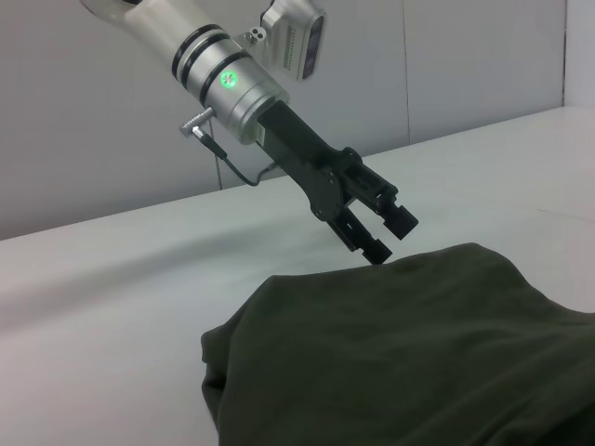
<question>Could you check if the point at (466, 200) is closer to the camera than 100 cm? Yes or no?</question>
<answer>Yes.</answer>
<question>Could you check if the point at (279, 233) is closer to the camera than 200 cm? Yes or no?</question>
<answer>Yes.</answer>
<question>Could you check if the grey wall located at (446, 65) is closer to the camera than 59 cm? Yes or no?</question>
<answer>No.</answer>
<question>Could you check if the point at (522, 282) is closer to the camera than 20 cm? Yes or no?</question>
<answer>No.</answer>
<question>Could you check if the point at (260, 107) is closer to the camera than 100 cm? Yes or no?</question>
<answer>Yes.</answer>
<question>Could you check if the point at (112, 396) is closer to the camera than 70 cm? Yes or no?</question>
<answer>Yes.</answer>
